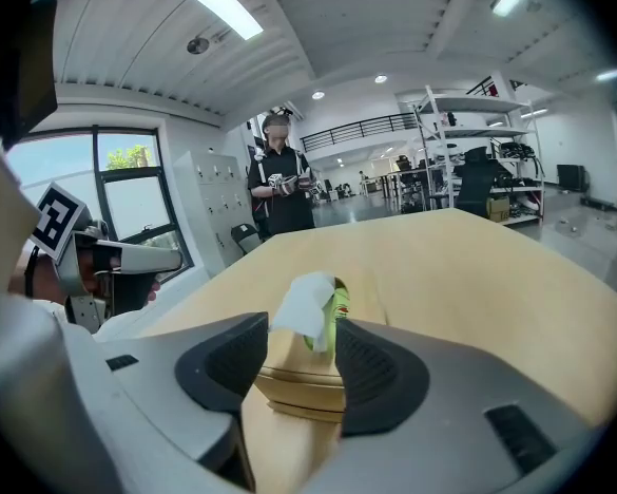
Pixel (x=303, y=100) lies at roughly 441 cm from the camera.
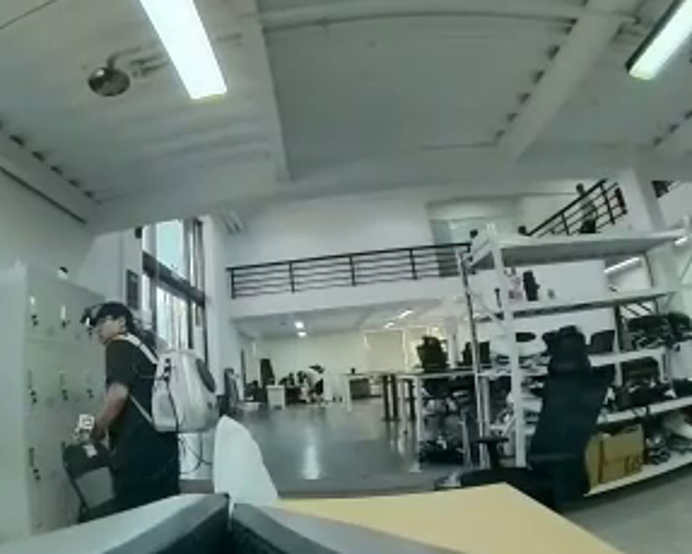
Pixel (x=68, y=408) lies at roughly 166 cm from the camera.
